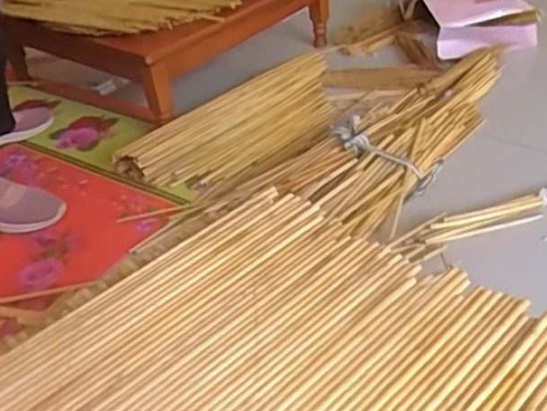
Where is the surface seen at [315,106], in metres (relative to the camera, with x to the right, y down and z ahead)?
(0.108, -0.251, 1.565)

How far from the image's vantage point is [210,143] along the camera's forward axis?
4.742 ft

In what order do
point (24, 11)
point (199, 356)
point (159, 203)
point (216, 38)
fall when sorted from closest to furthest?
1. point (199, 356)
2. point (159, 203)
3. point (216, 38)
4. point (24, 11)

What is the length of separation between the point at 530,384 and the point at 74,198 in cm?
108.9

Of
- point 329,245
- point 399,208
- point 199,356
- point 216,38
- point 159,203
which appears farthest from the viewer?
point 216,38

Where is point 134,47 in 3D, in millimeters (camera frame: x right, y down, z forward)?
(-314, -356, 1403)

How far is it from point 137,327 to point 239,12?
43.56 inches

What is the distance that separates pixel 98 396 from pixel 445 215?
768mm

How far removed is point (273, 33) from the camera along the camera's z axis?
1.777 meters

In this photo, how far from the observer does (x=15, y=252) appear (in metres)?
1.233

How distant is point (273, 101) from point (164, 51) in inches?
11.87

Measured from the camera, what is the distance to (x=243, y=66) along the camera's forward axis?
1.854 m

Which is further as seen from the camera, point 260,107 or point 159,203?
point 260,107

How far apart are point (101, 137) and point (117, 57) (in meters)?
0.245

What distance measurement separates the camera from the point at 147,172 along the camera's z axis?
4.494 ft

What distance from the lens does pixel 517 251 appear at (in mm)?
1075

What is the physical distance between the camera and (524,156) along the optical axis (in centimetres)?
129.8

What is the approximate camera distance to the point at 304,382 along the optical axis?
0.524 m

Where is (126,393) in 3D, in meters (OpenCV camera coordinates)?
(-0.126, 0.160, 0.538)

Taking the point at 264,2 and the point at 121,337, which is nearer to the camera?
the point at 121,337

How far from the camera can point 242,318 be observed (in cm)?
59.6

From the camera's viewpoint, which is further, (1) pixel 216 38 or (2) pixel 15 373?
(1) pixel 216 38

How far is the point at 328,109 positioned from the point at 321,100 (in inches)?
1.96
